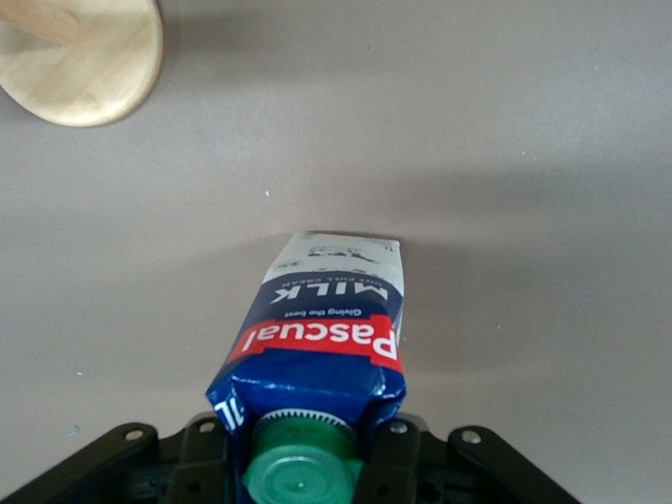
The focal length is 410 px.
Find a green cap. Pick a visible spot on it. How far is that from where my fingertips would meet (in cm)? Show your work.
Where the fingertips would meet: at (313, 410), depth ~ 16.4 cm
Green cap: at (305, 462), depth ~ 11.0 cm
Ahead = object depth - fingertip depth = 11.0 - 16.4 = -5.4 cm
Right of the fingertips ~ 0.1 cm
Down from the fingertips ~ -0.6 cm
Distance = sqrt(ahead**2 + right**2 + down**2) = sqrt((-5.4)**2 + 0.1**2 + (-0.6)**2) = 5.4 cm
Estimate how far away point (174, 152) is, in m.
0.30
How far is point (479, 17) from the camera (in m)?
0.28
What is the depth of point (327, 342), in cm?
13.3
